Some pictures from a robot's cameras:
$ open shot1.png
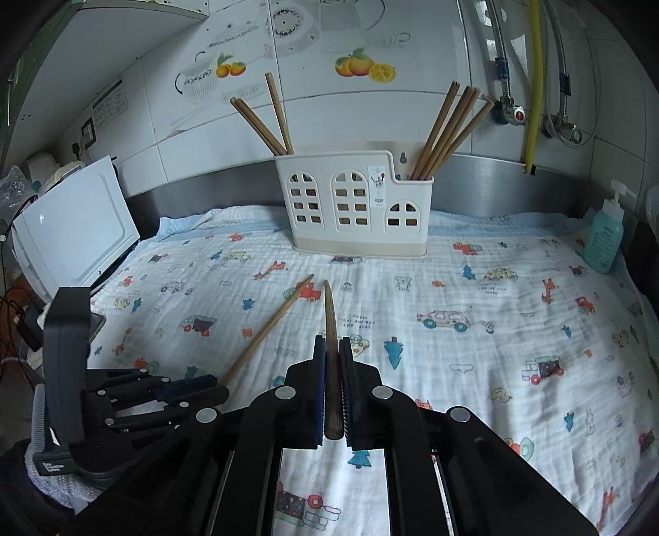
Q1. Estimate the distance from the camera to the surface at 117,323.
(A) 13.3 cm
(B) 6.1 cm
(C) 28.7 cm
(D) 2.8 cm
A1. (C)

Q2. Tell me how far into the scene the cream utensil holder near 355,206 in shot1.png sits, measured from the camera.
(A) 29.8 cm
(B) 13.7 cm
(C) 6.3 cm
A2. (A)

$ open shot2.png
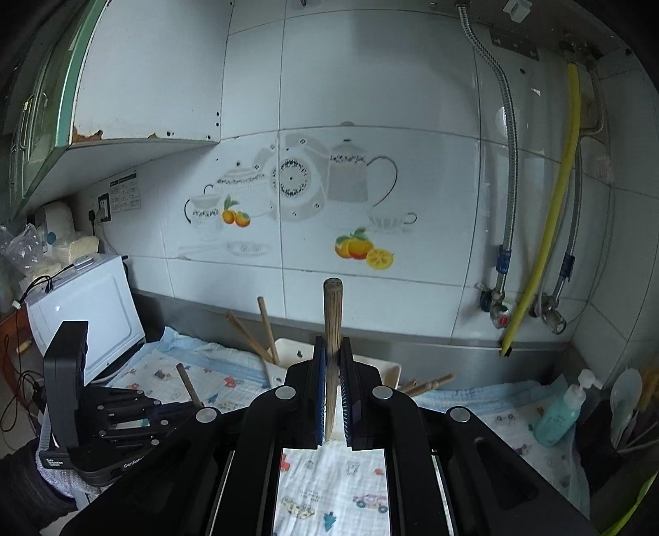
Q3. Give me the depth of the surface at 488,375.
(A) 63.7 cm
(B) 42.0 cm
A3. (B)

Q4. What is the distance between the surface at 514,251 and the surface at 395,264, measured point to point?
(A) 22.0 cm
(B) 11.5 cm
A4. (A)

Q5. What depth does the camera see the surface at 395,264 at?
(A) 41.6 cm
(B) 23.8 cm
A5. (A)

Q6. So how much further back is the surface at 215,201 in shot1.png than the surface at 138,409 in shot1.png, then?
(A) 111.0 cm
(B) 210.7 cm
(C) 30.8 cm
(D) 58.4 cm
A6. (C)

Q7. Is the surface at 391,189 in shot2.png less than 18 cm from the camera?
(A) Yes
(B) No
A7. (B)

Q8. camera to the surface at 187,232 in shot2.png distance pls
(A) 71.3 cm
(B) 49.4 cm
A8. (B)

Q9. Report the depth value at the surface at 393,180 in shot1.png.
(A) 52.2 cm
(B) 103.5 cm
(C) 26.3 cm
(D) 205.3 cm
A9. (C)

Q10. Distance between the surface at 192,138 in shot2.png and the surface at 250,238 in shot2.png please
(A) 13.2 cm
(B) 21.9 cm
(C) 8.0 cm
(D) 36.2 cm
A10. (B)

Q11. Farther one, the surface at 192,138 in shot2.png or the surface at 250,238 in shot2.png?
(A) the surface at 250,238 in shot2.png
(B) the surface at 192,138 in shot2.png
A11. (A)

